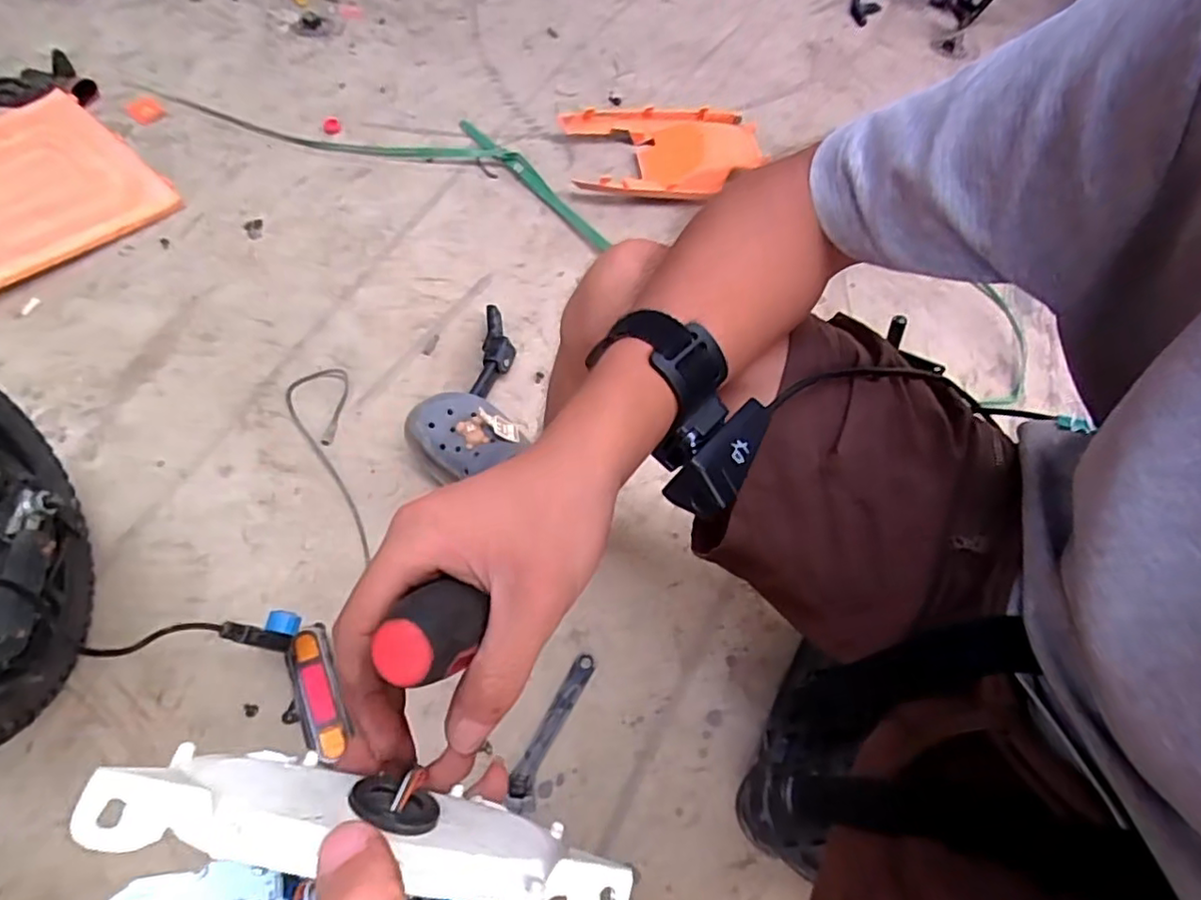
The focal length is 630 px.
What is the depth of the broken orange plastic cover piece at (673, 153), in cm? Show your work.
Endpoints: (560, 128), (755, 128)
Physical span ≈ 38.6 cm
Span in pixels = 755 − 560 = 195 px
Depth = focal length × physical span ÷ span in pixels = 630 × 38.6 ÷ 195 = 124.7 cm
